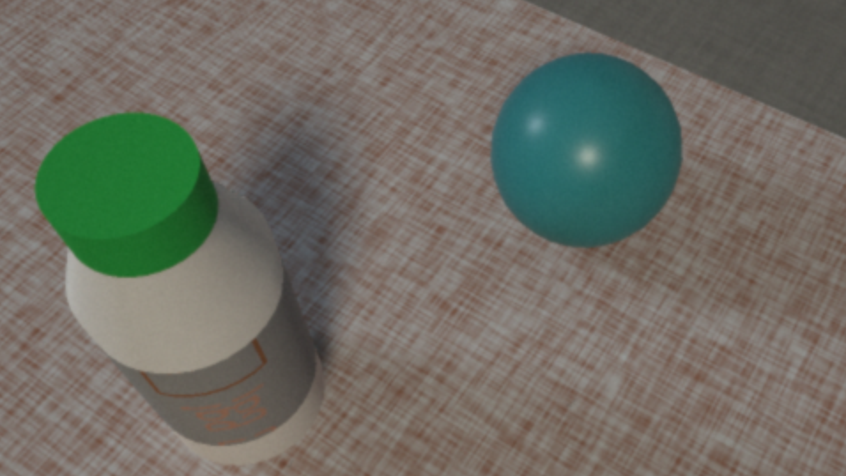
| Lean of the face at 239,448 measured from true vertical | 0 degrees |
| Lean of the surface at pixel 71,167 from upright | 90 degrees |
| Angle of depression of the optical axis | 55 degrees |
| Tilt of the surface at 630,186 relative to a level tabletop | 63 degrees |
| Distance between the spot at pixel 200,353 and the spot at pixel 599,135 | 0.115 m |
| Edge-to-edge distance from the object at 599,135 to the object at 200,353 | 0.068 m |
